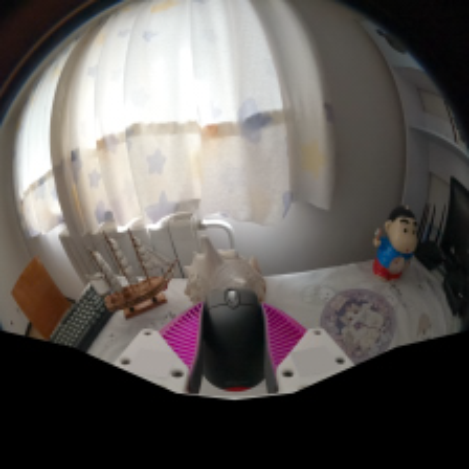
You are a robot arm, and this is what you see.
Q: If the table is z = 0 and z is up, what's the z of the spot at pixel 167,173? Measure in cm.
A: 27.3 centimetres
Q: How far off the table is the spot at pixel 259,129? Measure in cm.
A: 38.5 centimetres
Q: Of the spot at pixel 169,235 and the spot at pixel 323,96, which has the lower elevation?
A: the spot at pixel 169,235
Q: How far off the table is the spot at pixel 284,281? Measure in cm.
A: 0.0 centimetres
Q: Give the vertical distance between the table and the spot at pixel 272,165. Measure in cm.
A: 28.4 centimetres
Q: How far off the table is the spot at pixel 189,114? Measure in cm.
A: 46.7 centimetres
